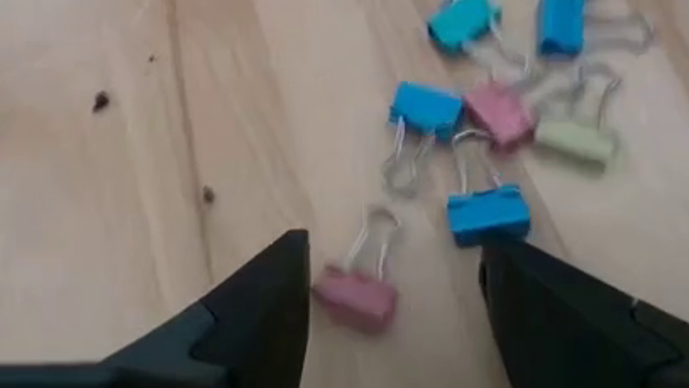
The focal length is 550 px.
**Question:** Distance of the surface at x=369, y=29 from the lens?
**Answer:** 11.4 centimeters.

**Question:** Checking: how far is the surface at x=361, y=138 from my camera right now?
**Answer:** 10.7 centimeters.

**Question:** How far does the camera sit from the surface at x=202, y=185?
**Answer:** 11.0 centimeters.

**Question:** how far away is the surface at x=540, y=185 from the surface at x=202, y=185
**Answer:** 6.5 centimeters.

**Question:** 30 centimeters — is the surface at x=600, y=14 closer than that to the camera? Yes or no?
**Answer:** Yes.

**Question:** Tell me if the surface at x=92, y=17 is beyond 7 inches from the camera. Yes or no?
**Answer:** No.

